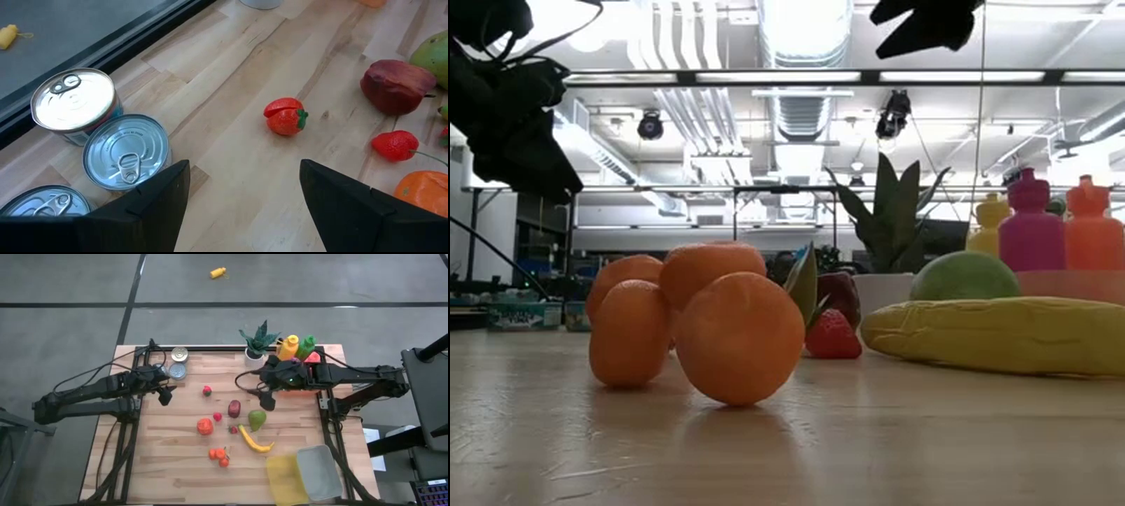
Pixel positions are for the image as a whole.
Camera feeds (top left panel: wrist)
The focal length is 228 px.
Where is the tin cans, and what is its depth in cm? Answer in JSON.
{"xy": [126, 153], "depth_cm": 23.0}
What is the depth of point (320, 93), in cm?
32.6
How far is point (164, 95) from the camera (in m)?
0.308
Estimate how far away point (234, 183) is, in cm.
25.3
